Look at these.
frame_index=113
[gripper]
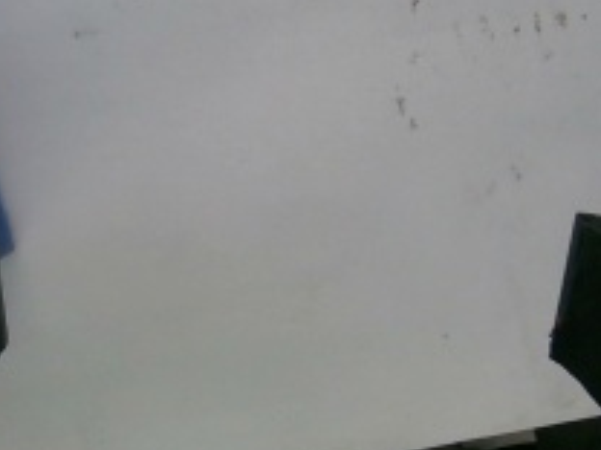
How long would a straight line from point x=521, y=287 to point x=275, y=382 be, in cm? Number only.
12.1
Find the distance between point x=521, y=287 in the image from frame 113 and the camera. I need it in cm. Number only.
30.3
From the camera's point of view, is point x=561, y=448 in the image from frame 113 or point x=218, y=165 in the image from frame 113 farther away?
point x=561, y=448 in the image from frame 113
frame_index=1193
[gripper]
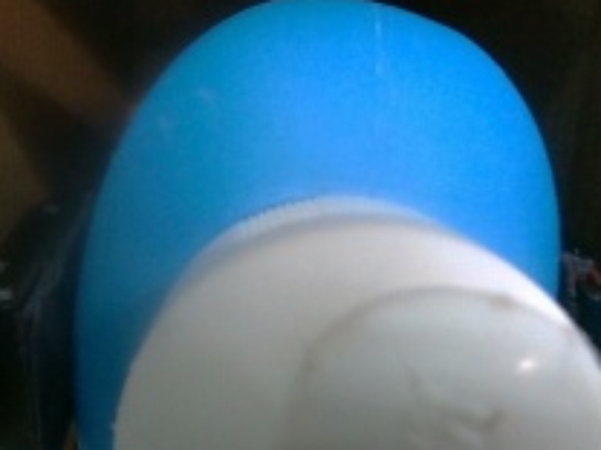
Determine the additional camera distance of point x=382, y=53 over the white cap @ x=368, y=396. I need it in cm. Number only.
2.2
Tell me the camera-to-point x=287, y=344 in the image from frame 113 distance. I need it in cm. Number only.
29.6
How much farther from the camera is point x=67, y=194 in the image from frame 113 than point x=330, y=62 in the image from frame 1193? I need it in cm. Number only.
19.8
